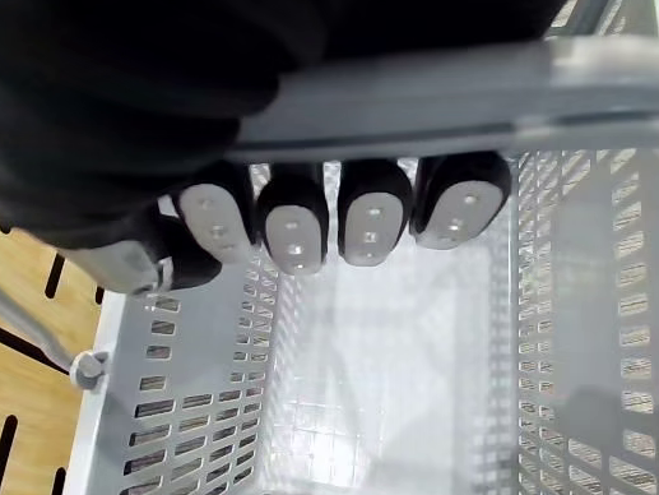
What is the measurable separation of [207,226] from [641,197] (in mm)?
173

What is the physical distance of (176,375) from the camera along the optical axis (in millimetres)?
222

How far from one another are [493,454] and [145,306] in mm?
287

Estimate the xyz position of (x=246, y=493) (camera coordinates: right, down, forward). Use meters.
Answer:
(-0.068, 0.203, 0.299)

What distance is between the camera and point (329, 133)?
65 mm

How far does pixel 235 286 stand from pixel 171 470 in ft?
0.425

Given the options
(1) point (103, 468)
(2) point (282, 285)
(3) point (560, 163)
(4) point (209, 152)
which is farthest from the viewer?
(2) point (282, 285)

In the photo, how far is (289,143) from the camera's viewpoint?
0.067m

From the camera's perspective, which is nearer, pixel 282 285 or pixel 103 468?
pixel 103 468

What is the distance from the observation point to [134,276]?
0.086 meters

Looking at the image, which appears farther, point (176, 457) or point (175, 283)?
point (176, 457)

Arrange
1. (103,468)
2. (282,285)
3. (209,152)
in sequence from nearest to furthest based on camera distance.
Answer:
(209,152) → (103,468) → (282,285)

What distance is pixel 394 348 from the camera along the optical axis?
0.344 metres

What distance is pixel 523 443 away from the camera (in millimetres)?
296

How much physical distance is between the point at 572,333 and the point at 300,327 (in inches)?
8.39

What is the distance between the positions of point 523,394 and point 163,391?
265mm

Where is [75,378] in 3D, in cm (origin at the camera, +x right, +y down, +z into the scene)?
(-11.8, 6.0, 16.5)

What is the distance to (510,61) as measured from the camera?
0.057 m

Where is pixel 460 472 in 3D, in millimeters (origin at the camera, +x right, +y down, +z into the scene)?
(105, 181, 308)

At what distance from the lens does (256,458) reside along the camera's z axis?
32.3 cm

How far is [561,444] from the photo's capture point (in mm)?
233

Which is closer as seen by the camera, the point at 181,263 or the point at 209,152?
the point at 209,152
